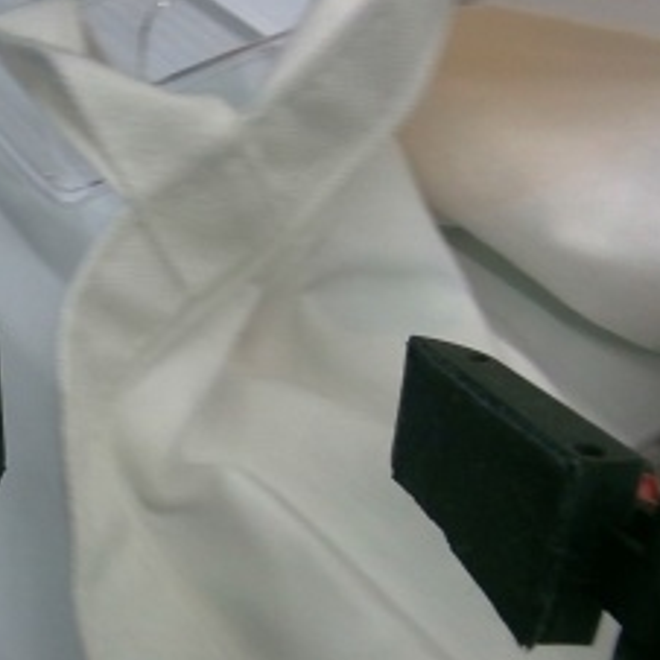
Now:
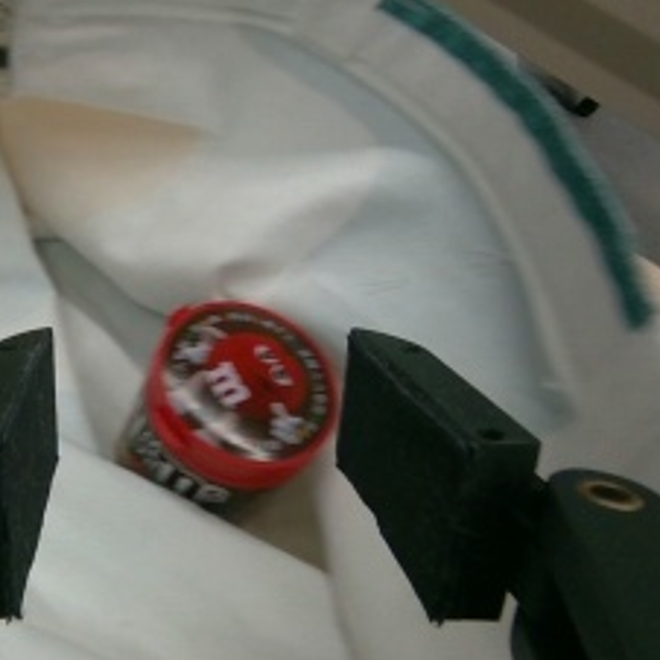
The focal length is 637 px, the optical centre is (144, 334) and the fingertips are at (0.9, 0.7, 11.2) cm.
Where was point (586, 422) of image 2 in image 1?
out of view
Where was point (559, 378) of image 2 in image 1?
out of view
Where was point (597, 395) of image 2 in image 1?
out of view
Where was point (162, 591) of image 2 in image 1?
out of view
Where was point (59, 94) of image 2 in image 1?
[534, 4]
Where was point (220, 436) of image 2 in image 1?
out of view
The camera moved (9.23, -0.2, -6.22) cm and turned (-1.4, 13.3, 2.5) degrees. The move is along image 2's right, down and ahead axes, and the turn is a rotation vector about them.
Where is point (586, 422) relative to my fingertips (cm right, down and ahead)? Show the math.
Same point in image 1: out of view, so can't triangulate
Estimated depth ≈ 15.1 cm
Right of the camera = (x − centre x) × depth / focal length = (586 − 144) × 15.1 / 637 = 10.5 cm
Down from the camera = (y − centre y) × depth / focal length = (422 − 334) × 15.1 / 637 = 2.1 cm
Offset = (right, down, depth) − fingertips = (10.5, 2.1, 15.1) − (0.9, 0.7, 11.2) = (9.6, 1.4, 3.9) cm
Between the fingers? no
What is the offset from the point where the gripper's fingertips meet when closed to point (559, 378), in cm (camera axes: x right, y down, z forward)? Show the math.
Same point in image 1: out of view, so can't triangulate
Estimated depth ≈ 16.6 cm
Right of the camera = (x − centre x) × depth / focal length = (559 − 144) × 16.6 / 637 = 10.8 cm
Down from the camera = (y − centre y) × depth / focal length = (378 − 334) × 16.6 / 637 = 1.1 cm
Offset = (right, down, depth) − fingertips = (10.8, 1.1, 16.6) − (0.9, 0.7, 11.2) = (9.9, 0.4, 5.4) cm
Between the fingers? no
